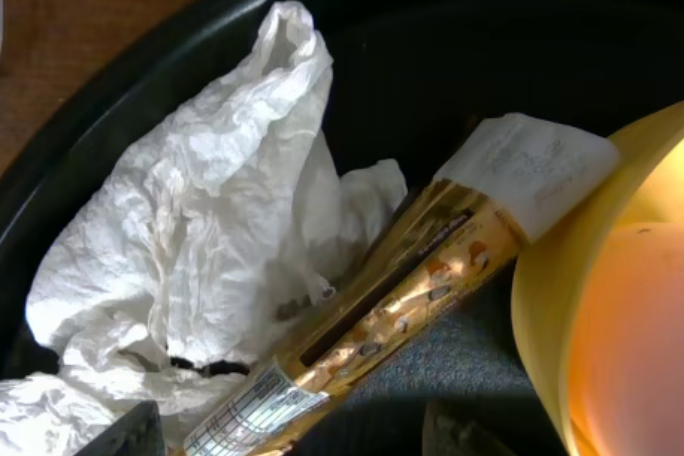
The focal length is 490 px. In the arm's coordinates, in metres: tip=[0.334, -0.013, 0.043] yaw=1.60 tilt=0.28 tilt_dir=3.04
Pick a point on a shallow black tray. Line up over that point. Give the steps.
Shallow black tray: pixel (456, 53)
Spot straight below the gripper: (290, 398)
Offset right in the image ≈ 0.045 m
Offset up in the image ≈ 0.080 m
Image right, in the arm's axes = (cos(yaw), sin(yaw)) = (cos(1.60), sin(1.60)) = (-0.029, 1.000)
Image up, in the arm's axes = (-sin(yaw), cos(yaw)) = (-1.000, -0.029)
Move = offset right × image right + offset up × image up = 0.045 × (-0.029, 1.000) + 0.080 × (-1.000, -0.029) = (-0.081, 0.043) m
Goal = tip + move = (0.334, -0.013) + (-0.081, 0.043) = (0.253, 0.030) m
Length of the move = √((-0.081)² + 0.043²) = 0.092 m
Lined up before moving (within 0.02 m)? 0.092 ≥ 0.02, so no
